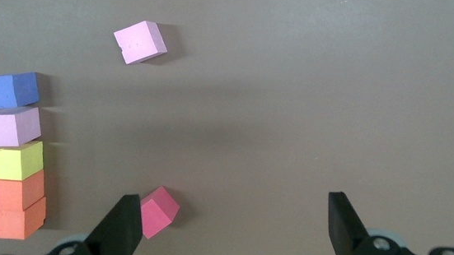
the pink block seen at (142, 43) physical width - 7.2 cm
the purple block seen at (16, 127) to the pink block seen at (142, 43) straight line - 28.8 cm
